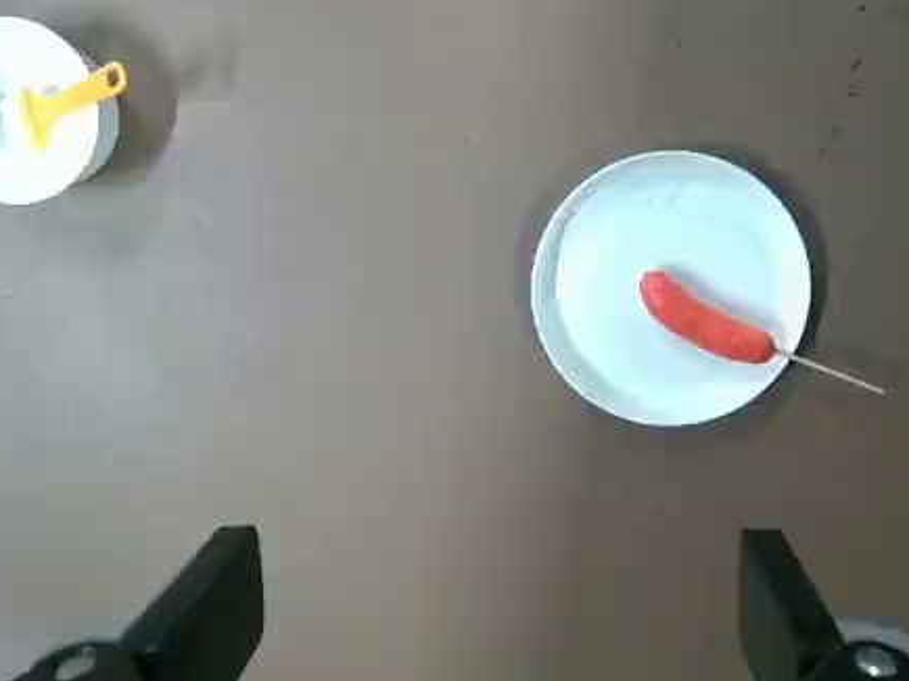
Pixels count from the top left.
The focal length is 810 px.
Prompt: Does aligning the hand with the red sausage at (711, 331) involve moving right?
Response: Yes

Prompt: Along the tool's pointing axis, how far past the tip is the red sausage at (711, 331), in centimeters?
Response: Measured along the approach axis, the fingertips are short of the red sausage at (711, 331) by 36.7 cm.

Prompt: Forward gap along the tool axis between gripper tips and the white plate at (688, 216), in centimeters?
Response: Measured along the approach axis, the fingertips are short of the white plate at (688, 216) by 39.2 cm.

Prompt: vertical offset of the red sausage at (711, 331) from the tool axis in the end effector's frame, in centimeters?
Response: In gripper coordinates, the vertical correction needed to align with the red sausage at (711, 331) is 3.9 cm down.

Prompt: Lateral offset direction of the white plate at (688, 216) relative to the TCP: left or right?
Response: The white plate at (688, 216) is positioned to the gripper's right.

